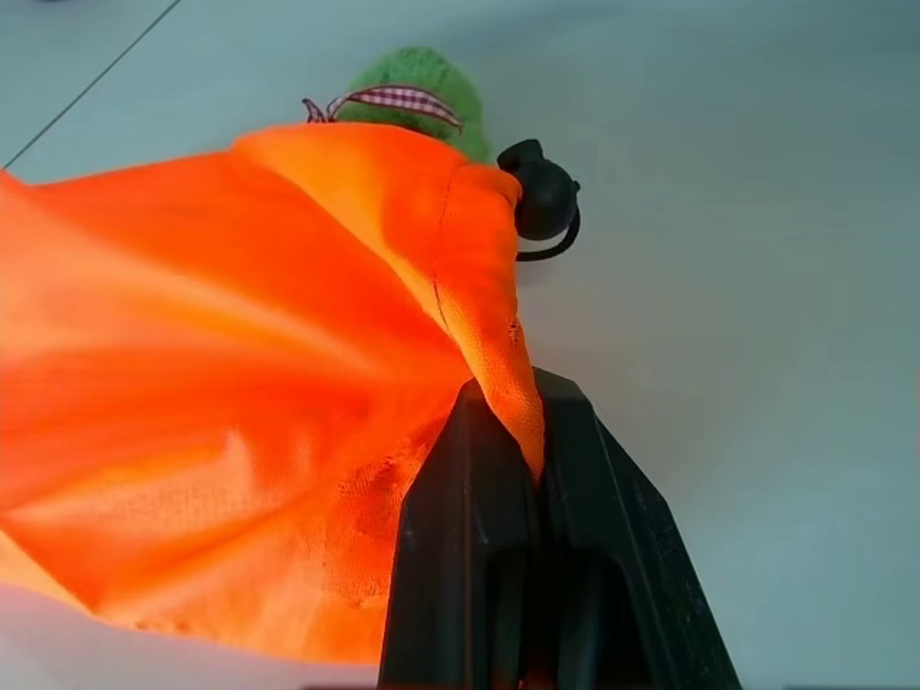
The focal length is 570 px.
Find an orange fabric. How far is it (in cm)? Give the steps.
Position in the image: (247, 329)
Endpoints: (271, 130), (271, 653)
Size in pixels = 653 - 130 = 523 px
True size ~ 12.4 cm
Distance = focal length * true size / size in pixels = 570 * 12.4 / 523 = 13.5 cm
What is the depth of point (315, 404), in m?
0.121
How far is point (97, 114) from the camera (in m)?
0.263
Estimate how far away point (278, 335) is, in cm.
12.6
